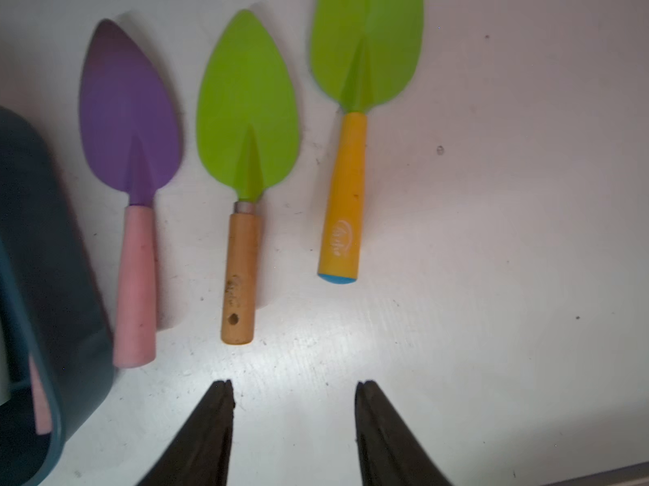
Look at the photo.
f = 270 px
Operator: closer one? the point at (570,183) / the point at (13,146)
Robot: point at (13,146)
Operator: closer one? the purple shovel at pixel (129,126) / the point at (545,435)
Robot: purple shovel at pixel (129,126)
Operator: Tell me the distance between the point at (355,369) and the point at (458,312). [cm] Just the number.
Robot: 8.8
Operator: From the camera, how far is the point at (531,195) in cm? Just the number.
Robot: 20.9
